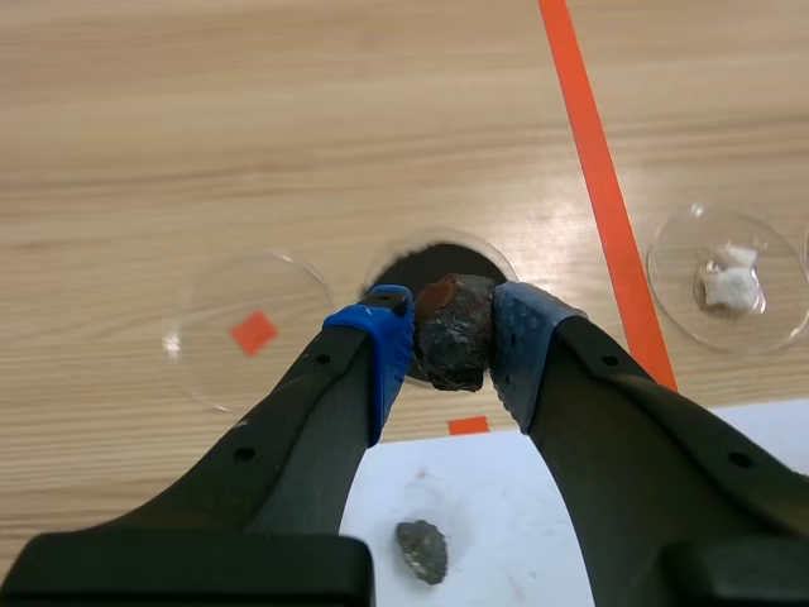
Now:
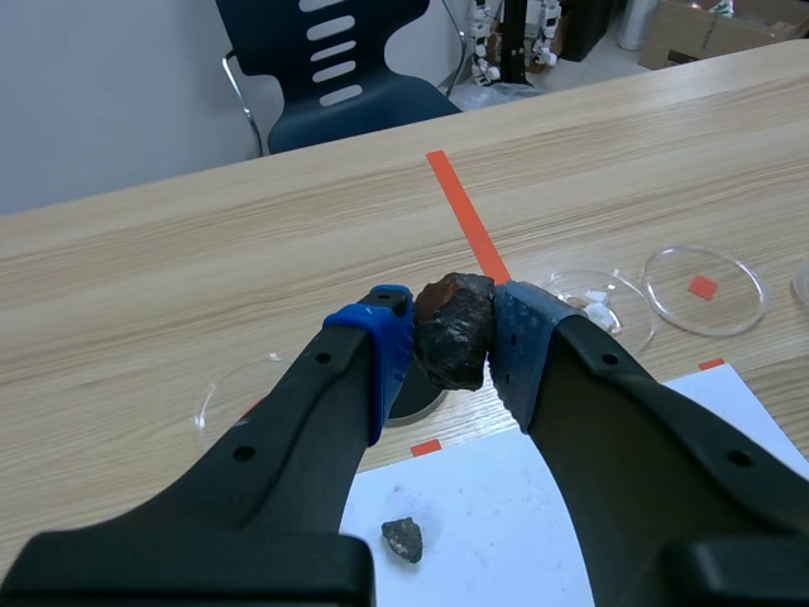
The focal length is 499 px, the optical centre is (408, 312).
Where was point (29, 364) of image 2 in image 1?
out of view
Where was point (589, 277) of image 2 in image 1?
[733, 222]
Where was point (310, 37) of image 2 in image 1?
out of view
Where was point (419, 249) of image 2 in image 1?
[501, 131]
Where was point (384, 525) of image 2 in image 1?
[400, 529]
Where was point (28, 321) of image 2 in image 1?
out of view
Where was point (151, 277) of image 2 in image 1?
[127, 102]
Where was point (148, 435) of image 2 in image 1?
[105, 334]
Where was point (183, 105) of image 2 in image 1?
out of view
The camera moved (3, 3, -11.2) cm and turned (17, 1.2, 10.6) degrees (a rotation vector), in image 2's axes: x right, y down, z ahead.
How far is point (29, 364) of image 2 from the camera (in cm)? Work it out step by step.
Same point in image 1: out of view, so can't triangulate
Depth ~ 40.6 cm
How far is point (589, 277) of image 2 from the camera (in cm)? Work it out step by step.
Same point in image 1: (733, 222)
Lens distortion: small
Without the rotation = (733, 222) rotated by (-17, -1.2, -10.6) degrees = (703, 315)
Parallax in x = 703 - 589 = 114 px
Pixels from centre = 703 - 408 = 295 px
Depth = (focal length * move right - pixels from centre * move ahead) / parallax = (499 * 3 - 295 * (-11.2)) / 114 = (1497 - (-3304)) / 114 = 4801 / 114 = 42.1 cm
